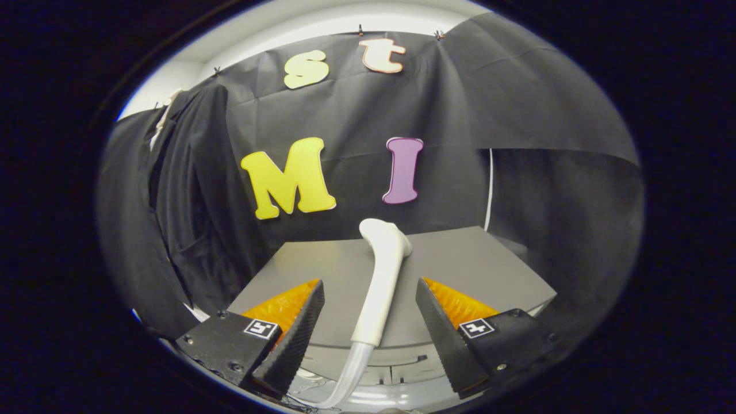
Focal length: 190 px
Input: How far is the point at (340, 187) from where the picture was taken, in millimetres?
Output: About 696 mm.
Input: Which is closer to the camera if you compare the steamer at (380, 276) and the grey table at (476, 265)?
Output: The steamer.
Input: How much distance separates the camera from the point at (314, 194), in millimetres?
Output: About 676 mm.
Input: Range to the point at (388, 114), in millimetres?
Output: About 633 mm.
